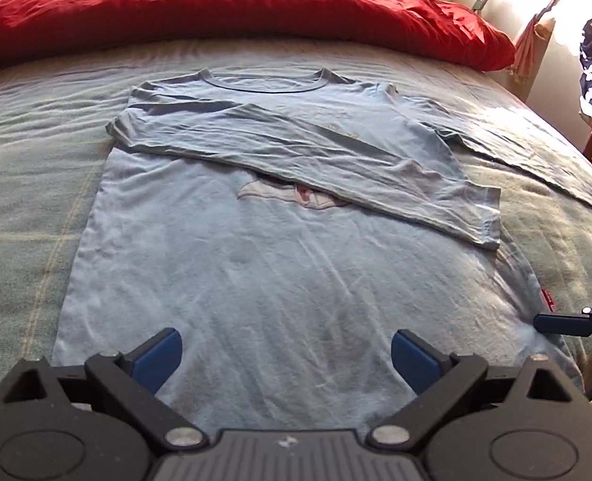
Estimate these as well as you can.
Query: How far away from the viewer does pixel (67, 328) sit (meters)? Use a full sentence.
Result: In camera coordinates, pixel (67, 328) has a depth of 0.176 m.
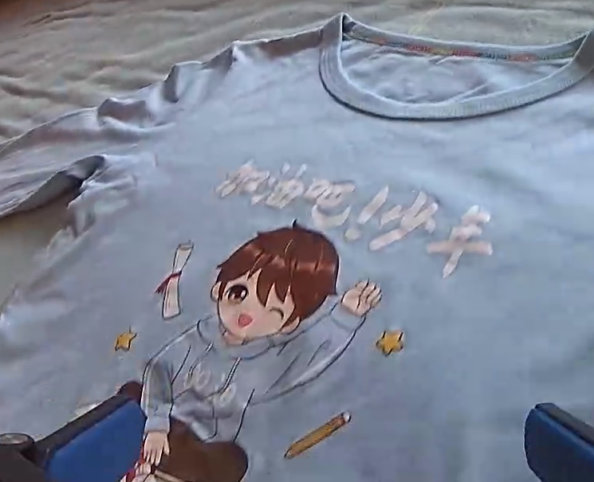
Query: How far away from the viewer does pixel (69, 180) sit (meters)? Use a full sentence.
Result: In camera coordinates, pixel (69, 180) has a depth of 0.416 m.
